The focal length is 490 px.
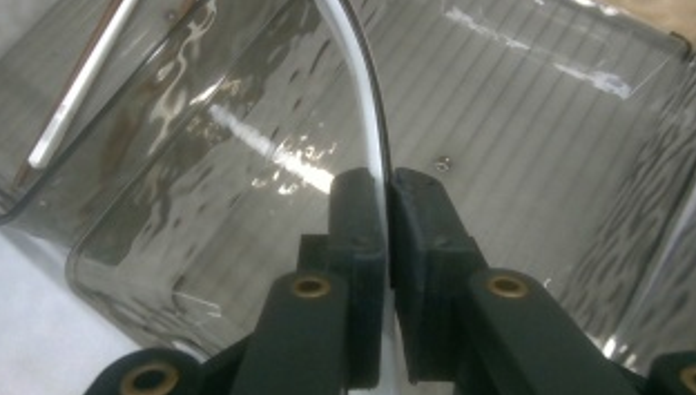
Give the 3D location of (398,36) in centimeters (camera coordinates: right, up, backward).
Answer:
(2.7, 8.8, -26.2)

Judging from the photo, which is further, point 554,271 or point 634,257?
point 554,271

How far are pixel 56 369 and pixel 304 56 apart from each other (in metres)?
0.185

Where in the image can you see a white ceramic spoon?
(358, 50)

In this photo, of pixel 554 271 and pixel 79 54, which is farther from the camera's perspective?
pixel 79 54

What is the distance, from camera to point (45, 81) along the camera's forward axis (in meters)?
0.272

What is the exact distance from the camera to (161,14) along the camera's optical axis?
28.1 cm

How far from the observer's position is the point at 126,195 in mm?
166

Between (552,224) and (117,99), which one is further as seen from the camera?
(552,224)

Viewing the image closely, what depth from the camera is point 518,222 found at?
22.7 centimetres

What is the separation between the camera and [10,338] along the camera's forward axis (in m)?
0.231

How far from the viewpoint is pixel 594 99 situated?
24.4 cm

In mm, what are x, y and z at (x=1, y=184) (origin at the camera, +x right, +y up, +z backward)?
(-178, 7, -244)

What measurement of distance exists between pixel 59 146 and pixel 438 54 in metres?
0.210

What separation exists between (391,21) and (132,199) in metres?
0.170

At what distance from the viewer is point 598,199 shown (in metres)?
0.228

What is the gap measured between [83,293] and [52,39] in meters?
0.201

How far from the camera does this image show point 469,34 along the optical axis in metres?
0.259
